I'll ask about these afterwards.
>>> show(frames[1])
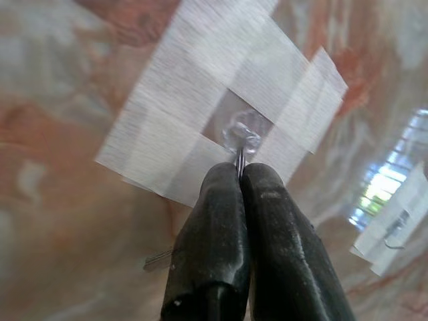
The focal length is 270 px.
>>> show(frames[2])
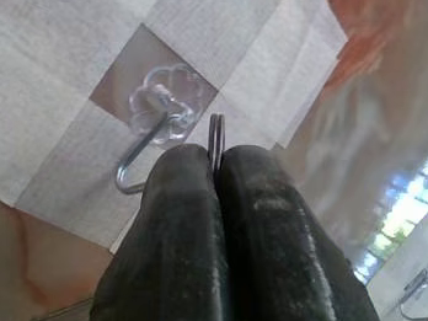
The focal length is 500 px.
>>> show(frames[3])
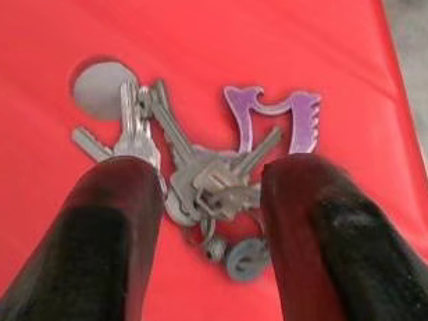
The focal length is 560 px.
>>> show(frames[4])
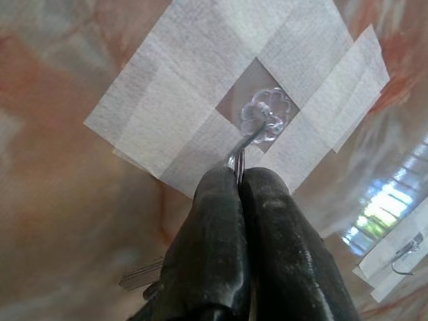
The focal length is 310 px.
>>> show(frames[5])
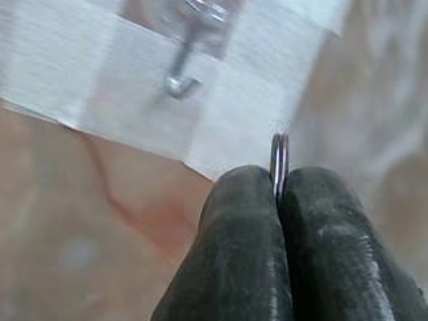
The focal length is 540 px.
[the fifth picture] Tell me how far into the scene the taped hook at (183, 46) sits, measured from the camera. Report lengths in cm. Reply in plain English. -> 15 cm or so.
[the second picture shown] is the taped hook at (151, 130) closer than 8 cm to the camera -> no
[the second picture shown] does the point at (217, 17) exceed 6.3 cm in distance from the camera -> yes
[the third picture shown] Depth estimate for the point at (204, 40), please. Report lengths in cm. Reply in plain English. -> Somewhere near 25 cm.
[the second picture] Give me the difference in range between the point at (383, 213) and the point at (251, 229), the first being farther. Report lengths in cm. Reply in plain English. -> The point at (383, 213) is farther by 14 cm.
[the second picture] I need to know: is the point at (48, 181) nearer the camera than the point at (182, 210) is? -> no
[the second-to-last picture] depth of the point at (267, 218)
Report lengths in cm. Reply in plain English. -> Roughly 7 cm.
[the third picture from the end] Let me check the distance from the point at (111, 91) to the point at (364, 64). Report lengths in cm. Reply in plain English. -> Straight line: 11 cm.
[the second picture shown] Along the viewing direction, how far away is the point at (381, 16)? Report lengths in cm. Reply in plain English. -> 16 cm from the camera.
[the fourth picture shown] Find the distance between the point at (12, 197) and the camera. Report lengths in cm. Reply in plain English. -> Depth: 9 cm.
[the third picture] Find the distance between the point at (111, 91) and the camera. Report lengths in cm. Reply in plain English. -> The point at (111, 91) sits about 24 cm away.
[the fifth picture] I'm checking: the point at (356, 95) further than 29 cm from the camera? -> no
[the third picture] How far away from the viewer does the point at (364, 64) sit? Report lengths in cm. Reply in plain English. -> 24 cm, roughly.
